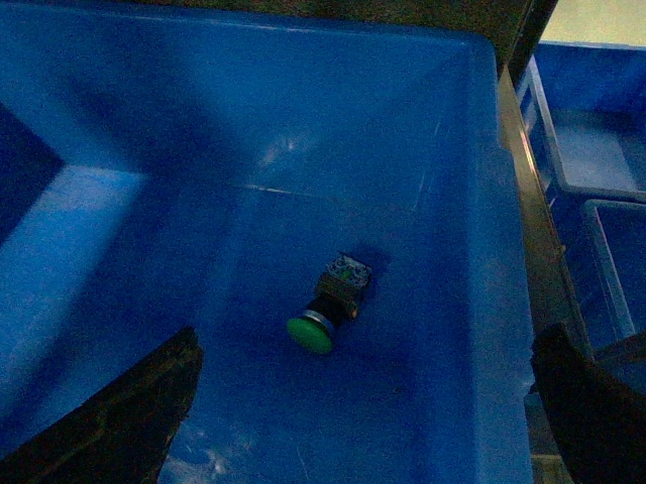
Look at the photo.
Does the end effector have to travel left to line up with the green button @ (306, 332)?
Yep
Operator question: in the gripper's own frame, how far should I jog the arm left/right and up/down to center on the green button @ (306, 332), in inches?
It's 1.1 in to the left and 5.1 in down in the gripper's frame.
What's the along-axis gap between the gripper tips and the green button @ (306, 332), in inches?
5.8 in more.
